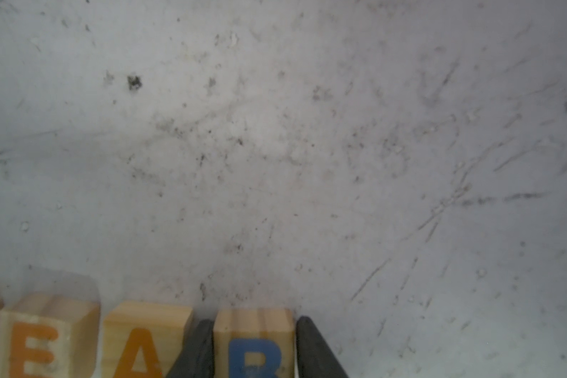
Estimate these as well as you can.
I need to know which of the pale wooden blue-R cube seen at (254, 372) and the orange-A wooden cube seen at (140, 357) is closer to the gripper fingertips. -> pale wooden blue-R cube
